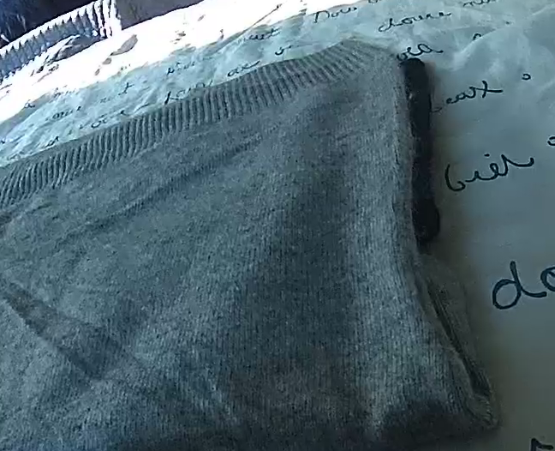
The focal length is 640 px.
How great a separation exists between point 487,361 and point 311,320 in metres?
0.05

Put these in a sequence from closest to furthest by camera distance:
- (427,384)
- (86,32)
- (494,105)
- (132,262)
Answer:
(427,384)
(132,262)
(494,105)
(86,32)

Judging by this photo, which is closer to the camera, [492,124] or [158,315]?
[158,315]

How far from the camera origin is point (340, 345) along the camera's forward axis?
17.0 cm

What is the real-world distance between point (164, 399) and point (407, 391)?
0.07 m

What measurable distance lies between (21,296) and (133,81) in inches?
11.70

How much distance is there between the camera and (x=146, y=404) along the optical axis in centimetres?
17.2

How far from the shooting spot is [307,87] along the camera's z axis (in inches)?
12.87

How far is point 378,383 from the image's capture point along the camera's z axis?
157 mm

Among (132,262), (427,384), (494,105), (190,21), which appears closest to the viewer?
(427,384)

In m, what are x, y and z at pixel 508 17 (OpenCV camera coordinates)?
(0.136, -0.124, 0.345)

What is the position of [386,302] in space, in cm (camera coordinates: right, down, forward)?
(3.0, 2.0, 17.5)

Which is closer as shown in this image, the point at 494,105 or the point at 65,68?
the point at 494,105

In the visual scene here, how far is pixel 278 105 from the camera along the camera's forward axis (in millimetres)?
328

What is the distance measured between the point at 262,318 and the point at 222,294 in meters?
0.02

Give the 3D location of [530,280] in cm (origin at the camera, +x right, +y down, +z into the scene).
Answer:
(7.7, 1.4, 18.3)

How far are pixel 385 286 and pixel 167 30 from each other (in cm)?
50.8

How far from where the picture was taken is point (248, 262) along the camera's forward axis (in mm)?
208

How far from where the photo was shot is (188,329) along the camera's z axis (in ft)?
0.63

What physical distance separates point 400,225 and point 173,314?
7.7cm

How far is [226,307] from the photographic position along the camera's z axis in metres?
0.19

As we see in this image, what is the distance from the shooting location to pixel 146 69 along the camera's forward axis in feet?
1.73

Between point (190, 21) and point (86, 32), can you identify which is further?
point (86, 32)
